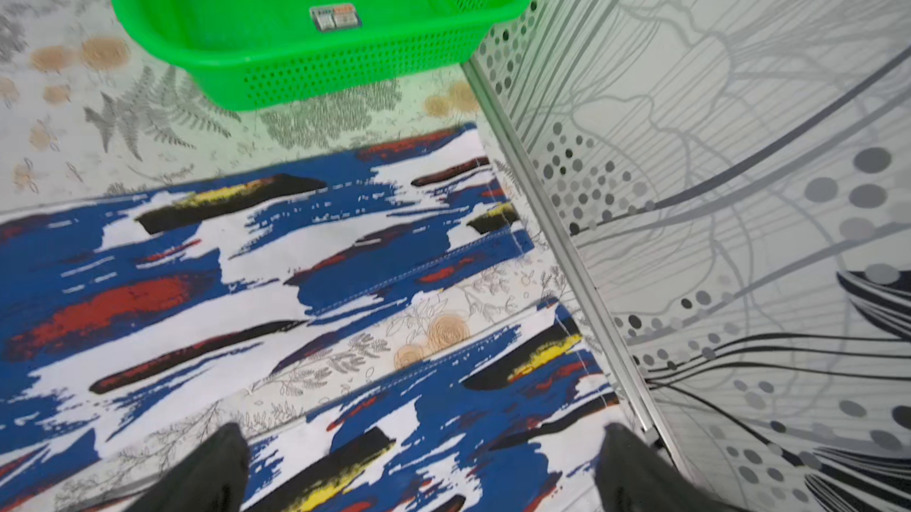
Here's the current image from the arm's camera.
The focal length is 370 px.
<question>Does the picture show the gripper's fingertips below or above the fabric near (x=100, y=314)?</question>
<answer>below</answer>
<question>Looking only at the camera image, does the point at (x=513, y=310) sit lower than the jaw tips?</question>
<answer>no</answer>
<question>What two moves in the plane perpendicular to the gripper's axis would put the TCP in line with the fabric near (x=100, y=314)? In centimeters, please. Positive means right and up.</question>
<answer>-24.3, -8.4</answer>
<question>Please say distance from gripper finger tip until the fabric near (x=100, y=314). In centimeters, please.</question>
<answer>30.0</answer>
